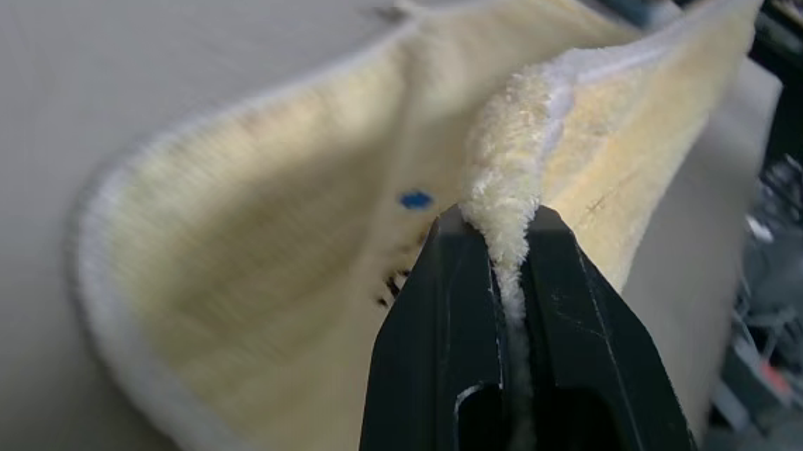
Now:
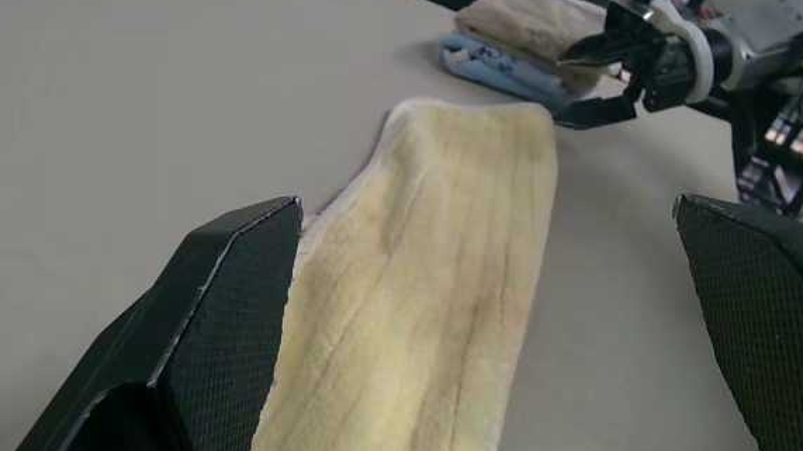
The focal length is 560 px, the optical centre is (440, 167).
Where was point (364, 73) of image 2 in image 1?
out of view
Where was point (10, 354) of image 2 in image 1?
[176, 5]
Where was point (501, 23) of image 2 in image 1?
out of view
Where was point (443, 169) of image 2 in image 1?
[517, 13]
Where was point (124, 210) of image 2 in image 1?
out of view
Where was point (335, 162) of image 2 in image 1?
out of view
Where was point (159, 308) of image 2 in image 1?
on the gripper
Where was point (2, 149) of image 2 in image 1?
out of view
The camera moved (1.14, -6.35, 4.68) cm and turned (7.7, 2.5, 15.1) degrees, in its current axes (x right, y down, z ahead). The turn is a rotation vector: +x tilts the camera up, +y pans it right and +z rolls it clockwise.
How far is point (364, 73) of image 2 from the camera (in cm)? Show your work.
Match in image 1: out of view, so can't triangulate
Estimated depth ≈ 48.4 cm
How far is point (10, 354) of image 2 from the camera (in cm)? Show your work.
Match in image 1: (176, 5)
Lens distortion: too large to triangulate
Estimated depth ≈ 17.3 cm
